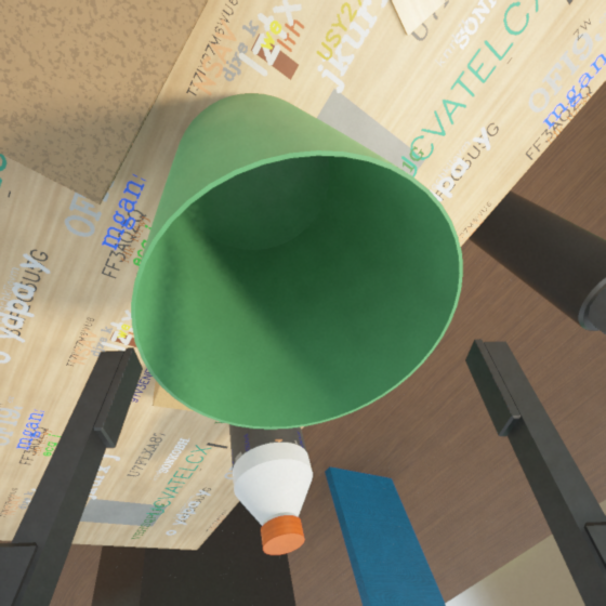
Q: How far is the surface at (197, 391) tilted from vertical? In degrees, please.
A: 1
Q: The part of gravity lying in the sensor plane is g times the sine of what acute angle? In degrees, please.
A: 37
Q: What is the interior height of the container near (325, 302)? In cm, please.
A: 16.6
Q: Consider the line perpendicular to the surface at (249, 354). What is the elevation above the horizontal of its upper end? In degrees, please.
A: 2
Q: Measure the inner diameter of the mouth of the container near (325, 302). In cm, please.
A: 11.9
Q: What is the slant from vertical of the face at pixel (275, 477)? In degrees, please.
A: 32
